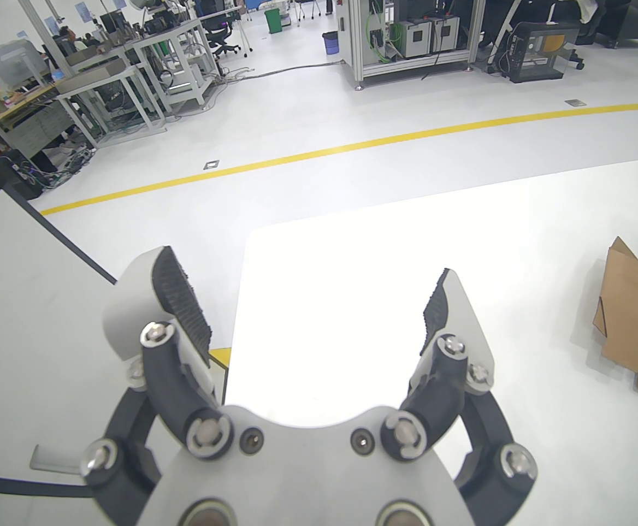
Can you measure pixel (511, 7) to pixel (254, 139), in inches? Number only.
101.6

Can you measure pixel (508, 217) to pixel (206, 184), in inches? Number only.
78.6

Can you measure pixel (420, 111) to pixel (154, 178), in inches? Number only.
91.8

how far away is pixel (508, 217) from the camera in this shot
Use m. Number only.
0.419

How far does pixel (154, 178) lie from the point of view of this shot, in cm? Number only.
217.9

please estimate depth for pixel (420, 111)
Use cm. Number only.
212.4

